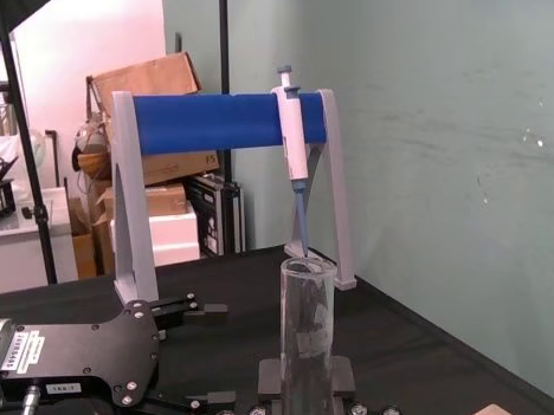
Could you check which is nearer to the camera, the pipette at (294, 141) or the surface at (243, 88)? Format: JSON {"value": "pipette at (294, 141)"}
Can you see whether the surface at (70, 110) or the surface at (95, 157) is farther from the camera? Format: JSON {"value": "surface at (70, 110)"}
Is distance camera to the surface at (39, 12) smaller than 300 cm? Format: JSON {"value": true}
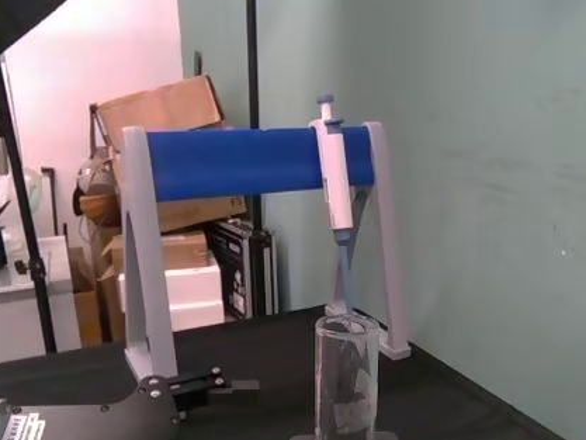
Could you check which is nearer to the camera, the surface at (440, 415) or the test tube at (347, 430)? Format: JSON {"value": "test tube at (347, 430)"}
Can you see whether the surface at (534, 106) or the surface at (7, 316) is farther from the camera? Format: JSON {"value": "surface at (7, 316)"}
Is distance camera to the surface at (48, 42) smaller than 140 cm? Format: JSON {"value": false}
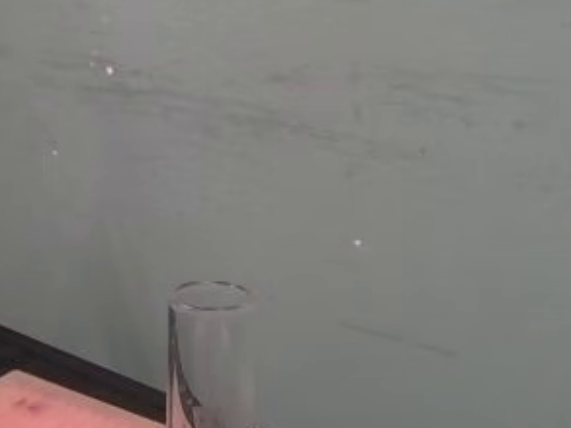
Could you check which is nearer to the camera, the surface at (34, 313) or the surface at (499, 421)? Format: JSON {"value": "surface at (499, 421)"}
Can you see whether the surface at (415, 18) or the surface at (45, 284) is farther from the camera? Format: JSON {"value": "surface at (45, 284)"}
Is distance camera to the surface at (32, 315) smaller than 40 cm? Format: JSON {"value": false}
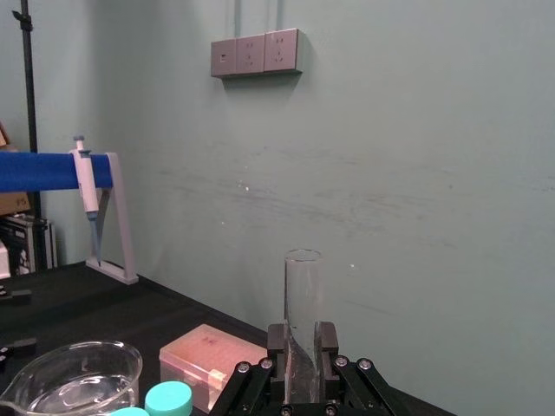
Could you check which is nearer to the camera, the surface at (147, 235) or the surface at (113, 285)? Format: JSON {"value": "surface at (113, 285)"}
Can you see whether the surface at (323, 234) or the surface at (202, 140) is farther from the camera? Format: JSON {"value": "surface at (202, 140)"}
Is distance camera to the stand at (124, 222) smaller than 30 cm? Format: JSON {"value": false}
